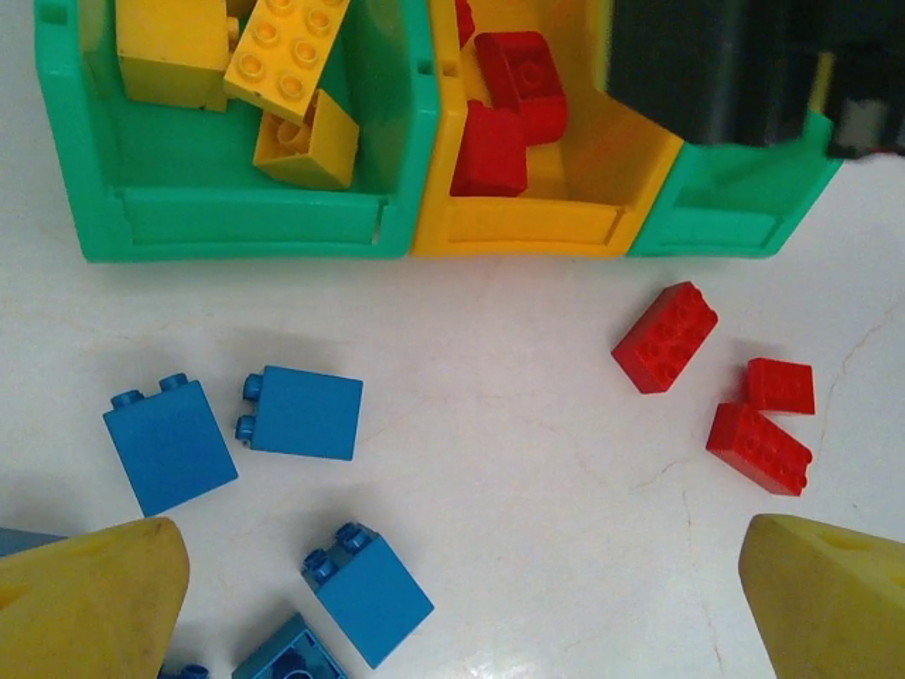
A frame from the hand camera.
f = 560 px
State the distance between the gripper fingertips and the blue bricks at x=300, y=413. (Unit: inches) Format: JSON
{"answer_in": 5.2}

